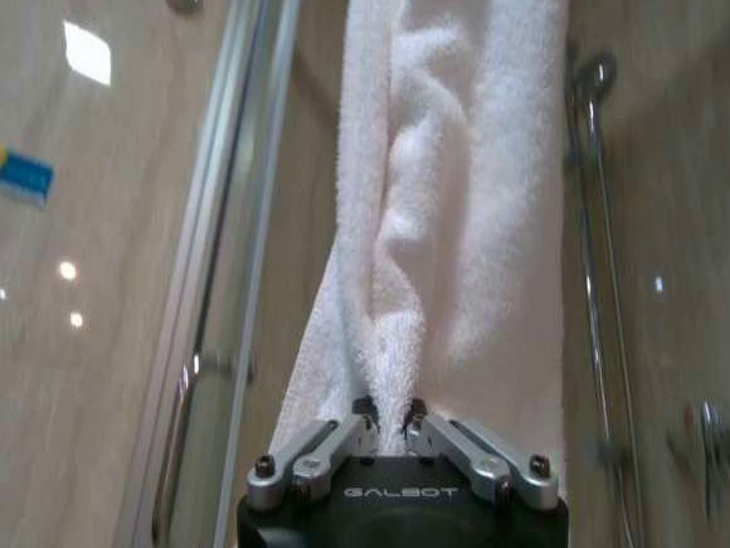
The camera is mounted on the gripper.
[request] When you look at this photo, can you tell me which of the two, the spot at (x=593, y=224) or the spot at (x=25, y=353), is positioned farther away from the camera that took it? Reply in plain English.
[reply] The spot at (x=593, y=224) lies farther out.
[request] The spot at (x=621, y=83) is how far from the camera? Reply in plain English.
[reply] The camera is 1027 mm from the spot at (x=621, y=83).
[request] Tell me the distance between the spot at (x=621, y=83) and the spot at (x=699, y=223). Reply in plain English.
[reply] ~355 mm
[request] Report the point-to-point distance between the spot at (x=593, y=224) and the spot at (x=184, y=217). Reply in plain English.
[reply] About 955 mm apart.
